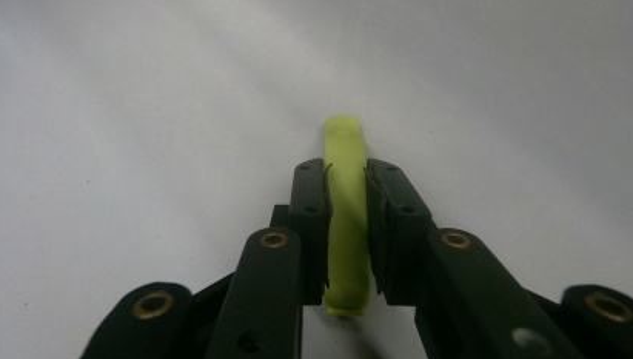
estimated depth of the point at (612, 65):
133 millimetres
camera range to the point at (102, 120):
133 millimetres
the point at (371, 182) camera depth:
89 millimetres
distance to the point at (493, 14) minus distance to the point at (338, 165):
51 millimetres
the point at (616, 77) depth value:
131 millimetres
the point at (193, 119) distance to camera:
131 millimetres
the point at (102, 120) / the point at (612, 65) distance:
206 millimetres
